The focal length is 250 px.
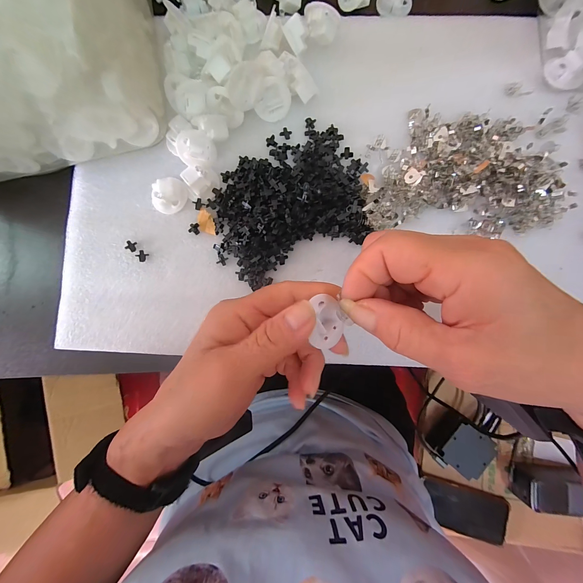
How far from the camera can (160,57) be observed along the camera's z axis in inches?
8.77

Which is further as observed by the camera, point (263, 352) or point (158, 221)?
point (158, 221)

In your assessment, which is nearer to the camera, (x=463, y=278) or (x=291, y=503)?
(x=463, y=278)

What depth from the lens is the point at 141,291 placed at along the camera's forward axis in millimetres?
229

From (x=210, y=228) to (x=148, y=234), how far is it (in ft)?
0.195

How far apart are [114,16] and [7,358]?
0.293m

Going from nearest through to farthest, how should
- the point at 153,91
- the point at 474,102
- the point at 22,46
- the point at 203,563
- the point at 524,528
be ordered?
1. the point at 22,46
2. the point at 203,563
3. the point at 153,91
4. the point at 474,102
5. the point at 524,528

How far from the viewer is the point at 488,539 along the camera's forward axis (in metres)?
0.443

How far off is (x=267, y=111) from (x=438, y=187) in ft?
0.535

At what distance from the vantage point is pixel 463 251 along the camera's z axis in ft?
0.329

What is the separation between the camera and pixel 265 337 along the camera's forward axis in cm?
13.4

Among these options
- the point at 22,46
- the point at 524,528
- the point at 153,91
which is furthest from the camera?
the point at 524,528

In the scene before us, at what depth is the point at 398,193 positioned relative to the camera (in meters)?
0.218

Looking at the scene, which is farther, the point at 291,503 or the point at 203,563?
the point at 291,503

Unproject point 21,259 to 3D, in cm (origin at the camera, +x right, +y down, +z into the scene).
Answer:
(-25.9, -3.1, 24.3)

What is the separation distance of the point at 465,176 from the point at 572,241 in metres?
0.108

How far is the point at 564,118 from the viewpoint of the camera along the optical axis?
218mm

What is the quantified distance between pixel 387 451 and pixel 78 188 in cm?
43.7

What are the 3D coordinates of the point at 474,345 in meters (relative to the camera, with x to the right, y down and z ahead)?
(0.076, 0.022, 0.105)

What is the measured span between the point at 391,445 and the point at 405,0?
48.5 centimetres

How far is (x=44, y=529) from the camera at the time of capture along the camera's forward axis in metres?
0.175

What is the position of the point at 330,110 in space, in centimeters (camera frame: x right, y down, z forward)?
(3.6, -16.4, 23.0)

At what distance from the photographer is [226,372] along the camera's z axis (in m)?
0.127
